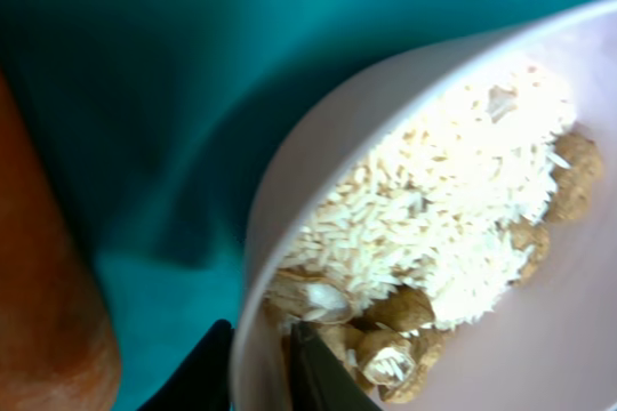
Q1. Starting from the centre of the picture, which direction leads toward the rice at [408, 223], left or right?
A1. right

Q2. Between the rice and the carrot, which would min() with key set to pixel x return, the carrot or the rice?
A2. the carrot

